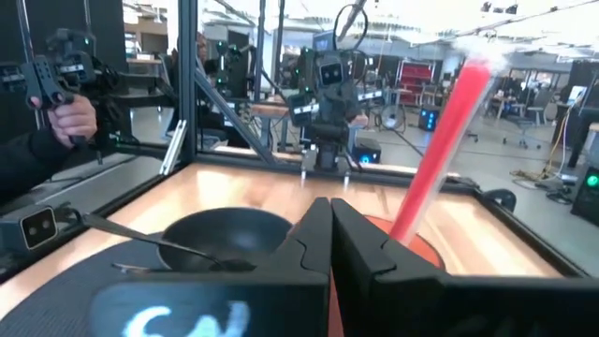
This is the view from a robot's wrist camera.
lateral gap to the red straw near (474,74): right: 32 millimetres
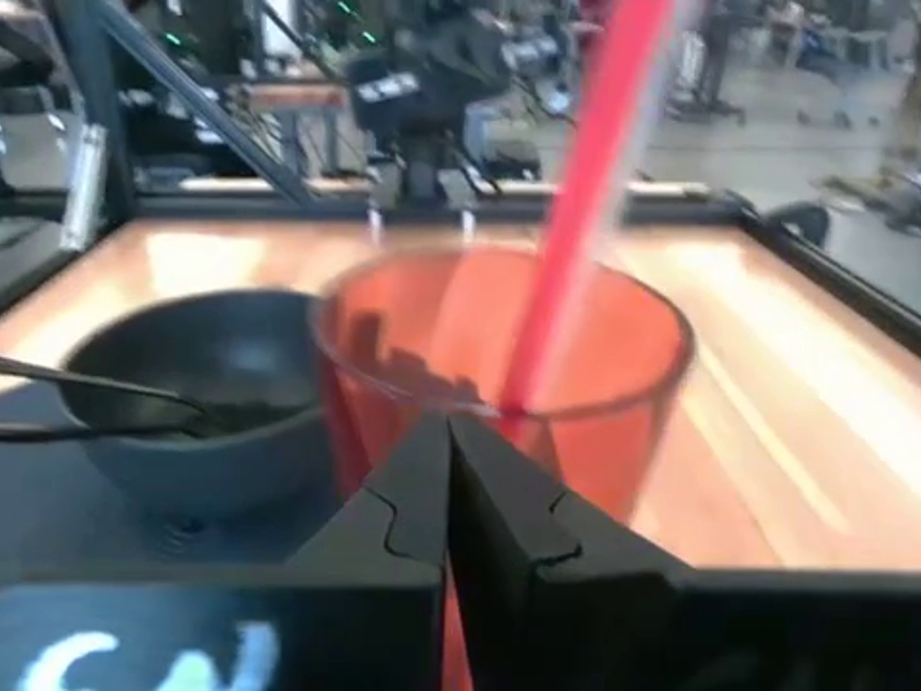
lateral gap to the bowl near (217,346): left: 107 millimetres
